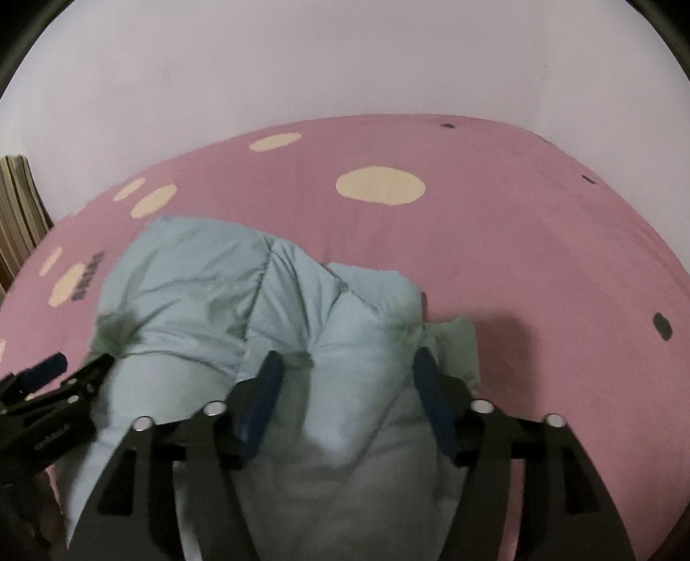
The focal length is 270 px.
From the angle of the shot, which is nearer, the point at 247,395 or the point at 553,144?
the point at 247,395

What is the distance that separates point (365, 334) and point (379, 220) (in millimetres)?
125

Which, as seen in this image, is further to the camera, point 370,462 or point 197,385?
point 197,385

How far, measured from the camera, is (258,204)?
26.7cm

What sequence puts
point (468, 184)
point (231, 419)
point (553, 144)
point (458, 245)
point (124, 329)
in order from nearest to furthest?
point (231, 419) → point (124, 329) → point (458, 245) → point (468, 184) → point (553, 144)

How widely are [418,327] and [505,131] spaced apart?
57.1 cm

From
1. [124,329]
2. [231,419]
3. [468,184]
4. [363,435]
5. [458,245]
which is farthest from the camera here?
[468,184]

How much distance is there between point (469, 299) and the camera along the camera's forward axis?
0.160m

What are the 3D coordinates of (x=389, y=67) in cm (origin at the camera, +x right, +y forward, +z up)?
(9.4, 43.6, 46.9)

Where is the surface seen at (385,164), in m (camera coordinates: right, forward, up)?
(0.049, 0.305, 0.144)

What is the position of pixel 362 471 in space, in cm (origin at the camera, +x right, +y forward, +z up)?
(0.7, 8.6, -7.7)

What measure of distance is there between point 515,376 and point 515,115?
2.478ft

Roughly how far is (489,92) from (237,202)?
2.170ft

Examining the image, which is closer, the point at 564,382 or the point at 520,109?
the point at 564,382

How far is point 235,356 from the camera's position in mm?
130

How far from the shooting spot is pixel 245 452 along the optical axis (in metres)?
0.061

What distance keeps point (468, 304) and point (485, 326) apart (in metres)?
0.019

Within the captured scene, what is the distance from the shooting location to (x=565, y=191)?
26.4 cm

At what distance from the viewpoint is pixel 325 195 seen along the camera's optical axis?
0.262m

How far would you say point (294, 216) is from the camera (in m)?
0.240

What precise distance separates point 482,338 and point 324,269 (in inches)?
4.24

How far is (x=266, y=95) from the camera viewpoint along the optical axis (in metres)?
0.450

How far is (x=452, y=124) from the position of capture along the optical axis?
1.466ft
